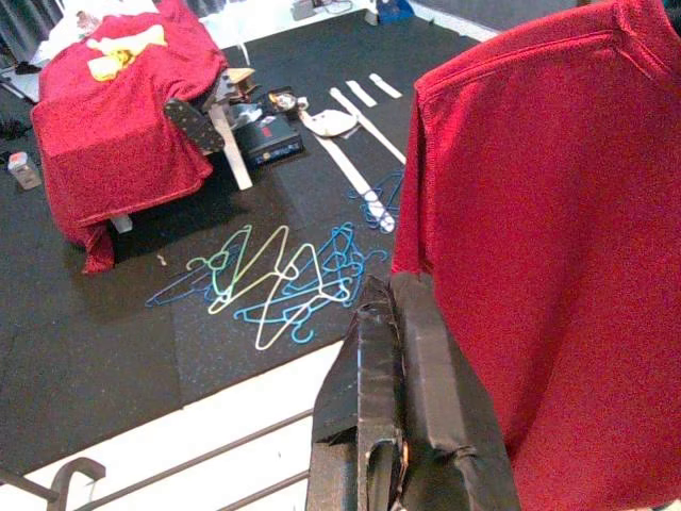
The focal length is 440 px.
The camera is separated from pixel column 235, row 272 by 127 cm.
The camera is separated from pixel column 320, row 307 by 112 cm.
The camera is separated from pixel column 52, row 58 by 150 cm.
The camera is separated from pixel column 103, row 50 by 130 cm.
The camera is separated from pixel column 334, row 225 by 135 cm.
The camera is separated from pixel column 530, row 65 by 31 cm.
